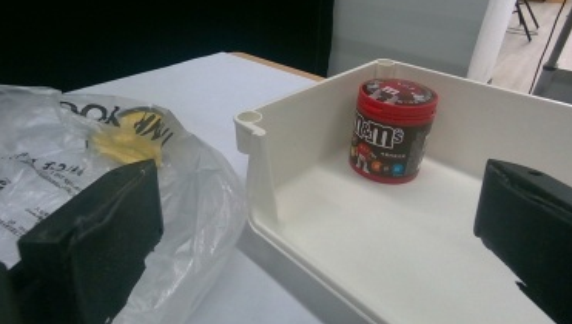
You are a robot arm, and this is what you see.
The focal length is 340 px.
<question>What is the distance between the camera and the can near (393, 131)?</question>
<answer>around 0.263 m</answer>
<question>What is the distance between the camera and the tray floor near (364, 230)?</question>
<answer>around 0.248 m</answer>
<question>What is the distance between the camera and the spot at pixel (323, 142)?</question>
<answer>around 0.306 m</answer>
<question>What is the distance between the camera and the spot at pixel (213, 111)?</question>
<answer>around 0.413 m</answer>
